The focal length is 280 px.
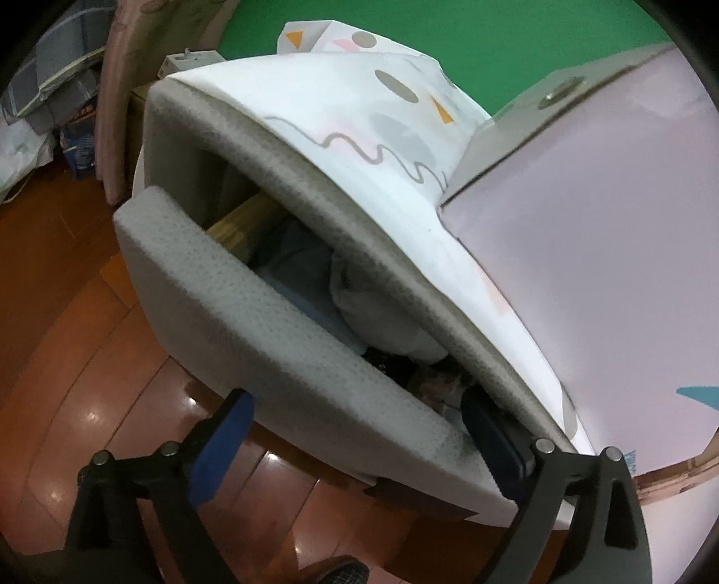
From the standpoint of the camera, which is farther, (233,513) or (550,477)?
(233,513)

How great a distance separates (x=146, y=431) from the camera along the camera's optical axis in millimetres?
123

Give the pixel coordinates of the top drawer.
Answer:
(252,315)

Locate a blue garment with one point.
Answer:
(297, 265)

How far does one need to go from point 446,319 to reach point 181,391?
162mm

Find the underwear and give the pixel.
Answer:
(382, 310)

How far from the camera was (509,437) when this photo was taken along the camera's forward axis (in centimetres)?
7.1

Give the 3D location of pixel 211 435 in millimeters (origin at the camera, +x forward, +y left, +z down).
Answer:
(73, 45, 40)

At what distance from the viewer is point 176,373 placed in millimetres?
147

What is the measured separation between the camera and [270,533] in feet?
0.452

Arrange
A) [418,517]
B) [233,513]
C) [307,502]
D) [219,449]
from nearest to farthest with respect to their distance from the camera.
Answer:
1. [219,449]
2. [233,513]
3. [307,502]
4. [418,517]

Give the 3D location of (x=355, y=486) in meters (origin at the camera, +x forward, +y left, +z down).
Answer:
(0.183, 0.000, 0.138)

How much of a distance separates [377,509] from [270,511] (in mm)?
90

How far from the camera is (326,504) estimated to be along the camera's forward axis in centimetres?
16.7

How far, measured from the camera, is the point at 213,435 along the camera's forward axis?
0.073 m

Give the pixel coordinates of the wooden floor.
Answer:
[68,342]

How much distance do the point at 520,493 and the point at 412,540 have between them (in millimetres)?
197

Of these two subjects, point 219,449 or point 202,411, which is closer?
point 219,449

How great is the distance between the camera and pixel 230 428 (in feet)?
0.276

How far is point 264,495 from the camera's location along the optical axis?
0.149 meters

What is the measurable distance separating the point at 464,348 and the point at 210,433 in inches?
3.23

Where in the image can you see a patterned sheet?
[387, 117]
